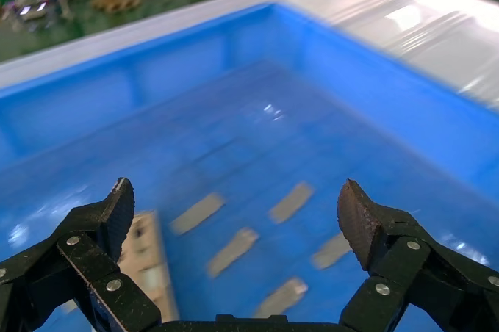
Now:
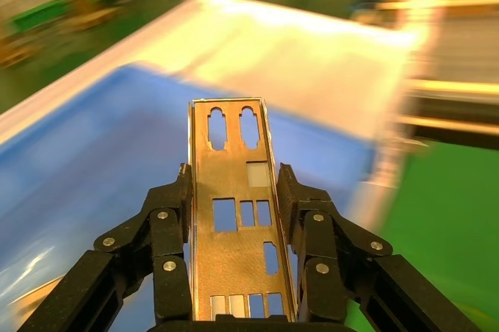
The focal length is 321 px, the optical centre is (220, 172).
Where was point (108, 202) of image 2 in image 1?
[213, 146]
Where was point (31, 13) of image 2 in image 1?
out of view
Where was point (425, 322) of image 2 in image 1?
on the gripper
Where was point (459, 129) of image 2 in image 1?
out of view
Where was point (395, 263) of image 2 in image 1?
on the gripper
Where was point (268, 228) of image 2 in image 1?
moved
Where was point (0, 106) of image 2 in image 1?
hidden
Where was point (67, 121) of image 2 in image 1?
[193, 44]
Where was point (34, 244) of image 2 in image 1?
[124, 168]
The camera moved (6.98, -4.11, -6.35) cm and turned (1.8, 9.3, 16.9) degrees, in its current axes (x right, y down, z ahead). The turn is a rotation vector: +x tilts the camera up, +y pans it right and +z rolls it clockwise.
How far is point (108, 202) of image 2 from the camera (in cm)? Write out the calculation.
In image 1: (213, 146)
Lens distortion: small
Corrected for the turn = (213, 146) rotated by (-1.8, -9.3, -16.9) degrees = (155, 167)
Disparity in x = 155 − 108 = 47 px
Pixels from centre = 155 − 220 = -65 px
Depth = (focal length × move right − pixels from centre × move ahead) ÷ disparity = (321 × 6.98 − (-65) × (-6.35)) ÷ 47 = (2240.58 − 412.75) ÷ 47 = 1827.83 ÷ 47 = 38.9 cm
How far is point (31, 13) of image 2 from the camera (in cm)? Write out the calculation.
In image 1: out of view, so can't triangulate
Depth by eye ≈ 238.0 cm
